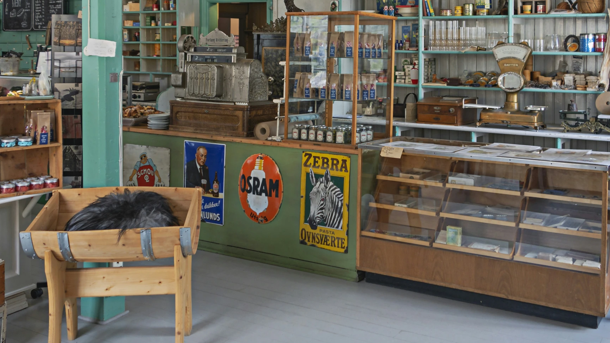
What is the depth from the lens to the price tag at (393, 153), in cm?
426.2
